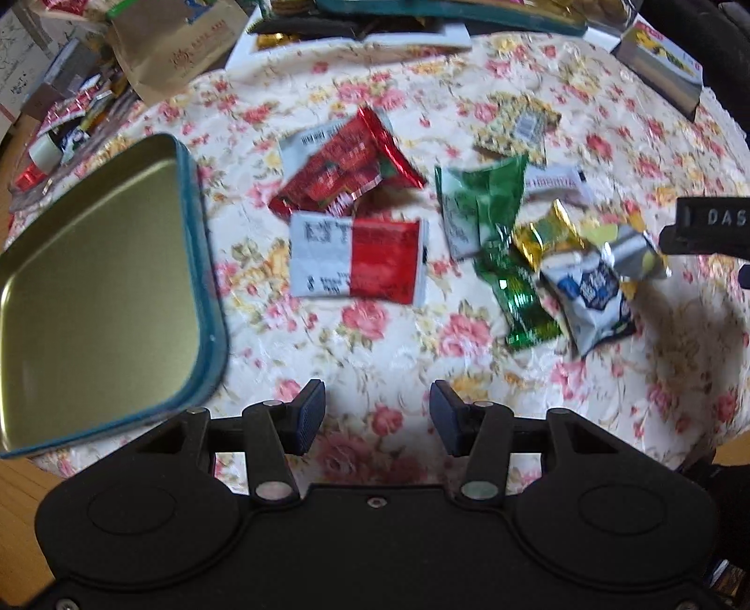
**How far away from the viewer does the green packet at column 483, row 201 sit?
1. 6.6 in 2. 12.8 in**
1

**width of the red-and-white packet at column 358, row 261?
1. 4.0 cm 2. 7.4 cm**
1

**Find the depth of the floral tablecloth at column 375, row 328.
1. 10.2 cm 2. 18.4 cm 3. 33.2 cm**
2

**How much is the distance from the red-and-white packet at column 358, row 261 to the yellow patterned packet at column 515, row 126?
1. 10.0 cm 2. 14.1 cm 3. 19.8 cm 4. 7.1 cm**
2

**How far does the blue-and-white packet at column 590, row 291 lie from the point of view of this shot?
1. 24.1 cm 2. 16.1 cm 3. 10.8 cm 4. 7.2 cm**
2

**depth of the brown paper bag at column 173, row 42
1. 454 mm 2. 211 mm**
2

